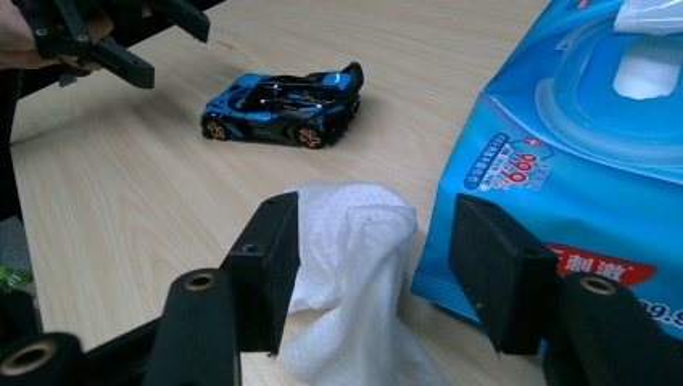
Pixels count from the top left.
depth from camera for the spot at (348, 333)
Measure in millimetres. Roughly 149 mm from the viewpoint.
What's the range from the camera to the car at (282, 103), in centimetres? It's roughly 26.6 cm from the lens.
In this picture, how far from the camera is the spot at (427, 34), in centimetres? About 34.8 cm from the camera.
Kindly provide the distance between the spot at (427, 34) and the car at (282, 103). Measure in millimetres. approx 179 mm
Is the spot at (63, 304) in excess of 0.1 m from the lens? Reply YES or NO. YES
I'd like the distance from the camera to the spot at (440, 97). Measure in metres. Its depth is about 0.273 m.
